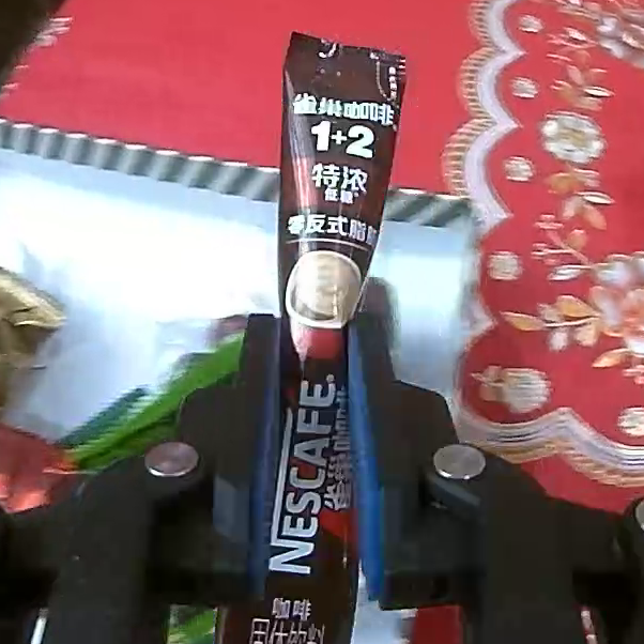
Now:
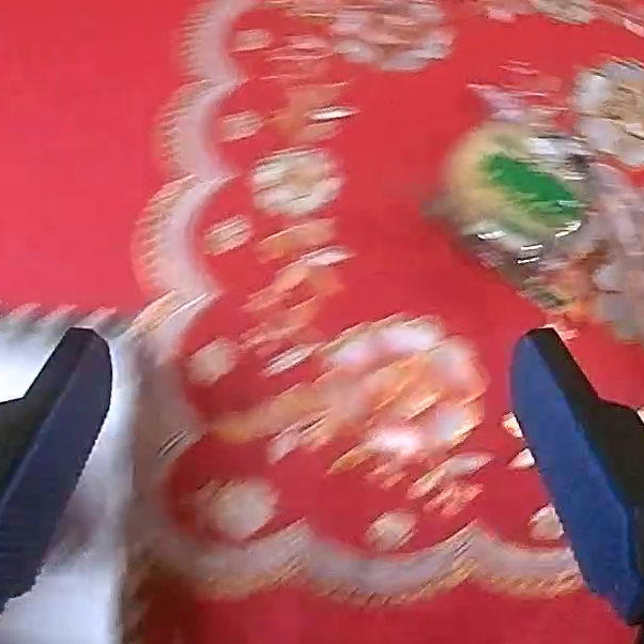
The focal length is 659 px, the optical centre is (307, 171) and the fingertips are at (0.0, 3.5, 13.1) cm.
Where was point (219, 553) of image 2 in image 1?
[503, 425]
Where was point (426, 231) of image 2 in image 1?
out of view
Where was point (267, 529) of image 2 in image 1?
[541, 409]
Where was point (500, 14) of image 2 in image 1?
out of view
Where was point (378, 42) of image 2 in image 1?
[628, 44]
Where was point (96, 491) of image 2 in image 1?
[412, 358]
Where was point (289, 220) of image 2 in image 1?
[566, 166]
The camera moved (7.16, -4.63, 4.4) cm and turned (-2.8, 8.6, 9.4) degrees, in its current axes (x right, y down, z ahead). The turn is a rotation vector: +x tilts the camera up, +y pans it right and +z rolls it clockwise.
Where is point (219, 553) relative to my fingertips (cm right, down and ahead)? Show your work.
In image 1: (503, 425)
Lens distortion: too large to triangulate
Estimated depth ≈ 17.0 cm
Right of the camera ≈ -2.6 cm
Down from the camera ≈ 11.3 cm
From the fingertips = (right, down, depth) - fingertips = (-2.6, 11.3, 17.0) - (0.0, 3.5, 13.1) = (-2.6, 7.8, 3.9) cm
Is that point where the fingertips would close? no
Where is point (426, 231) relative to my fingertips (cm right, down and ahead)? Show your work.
In image 1: out of view, so can't triangulate
Estimated depth ≈ 22.4 cm
Right of the camera = (x - centre x) * depth / focal length = (426 - 307) * 22.4 / 659 = 4.0 cm
Down from the camera = (y - centre y) * depth / focal length = (231 - 171) * 22.4 / 659 = 2.0 cm
From the fingertips = (right, down, depth) - fingertips = (4.0, 2.0, 22.4) - (0.0, 3.5, 13.1) = (4.0, -1.5, 9.3) cm
Is that point where the fingertips would close? no
